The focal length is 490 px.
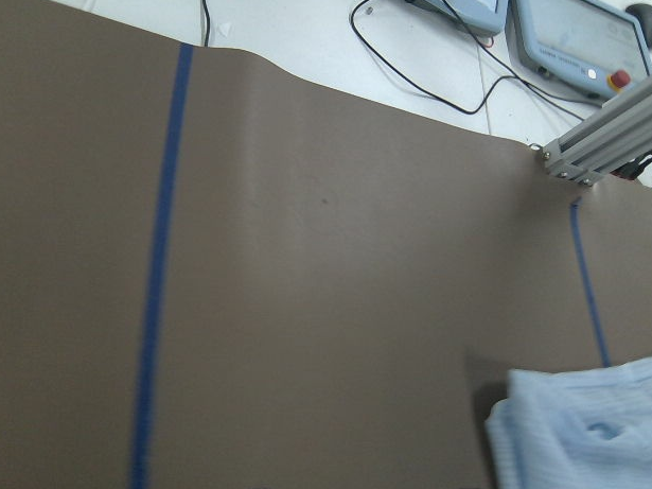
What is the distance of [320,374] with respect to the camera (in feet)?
1.12

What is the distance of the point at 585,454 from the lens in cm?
40.3

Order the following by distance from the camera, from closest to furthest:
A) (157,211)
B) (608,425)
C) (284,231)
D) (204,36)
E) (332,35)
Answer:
1. (157,211)
2. (284,231)
3. (608,425)
4. (204,36)
5. (332,35)

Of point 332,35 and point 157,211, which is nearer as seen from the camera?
point 157,211

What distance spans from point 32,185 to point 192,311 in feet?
0.42

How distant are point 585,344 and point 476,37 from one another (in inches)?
19.49

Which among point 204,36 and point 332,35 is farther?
point 332,35

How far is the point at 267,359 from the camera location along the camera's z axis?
0.33m

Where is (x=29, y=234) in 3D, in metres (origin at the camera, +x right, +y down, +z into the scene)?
(-0.181, -0.006, 0.301)

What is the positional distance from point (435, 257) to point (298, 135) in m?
0.15

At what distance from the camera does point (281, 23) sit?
0.59m

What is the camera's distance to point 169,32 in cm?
52.7

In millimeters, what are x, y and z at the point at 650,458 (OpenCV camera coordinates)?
(285, 188, 427)

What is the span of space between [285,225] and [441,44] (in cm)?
46.7

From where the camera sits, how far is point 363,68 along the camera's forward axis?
62.1cm

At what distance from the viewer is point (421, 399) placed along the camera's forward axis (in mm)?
364

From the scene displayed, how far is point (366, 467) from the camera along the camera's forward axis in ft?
1.08

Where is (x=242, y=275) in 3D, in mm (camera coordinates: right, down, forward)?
(-59, 22, 346)

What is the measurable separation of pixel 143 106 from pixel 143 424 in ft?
0.73

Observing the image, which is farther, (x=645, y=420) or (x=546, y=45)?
(x=546, y=45)

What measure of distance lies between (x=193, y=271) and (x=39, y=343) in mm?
98

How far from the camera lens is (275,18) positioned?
593 millimetres

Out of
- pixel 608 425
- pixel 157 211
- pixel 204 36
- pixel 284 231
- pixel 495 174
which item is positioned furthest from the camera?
pixel 204 36
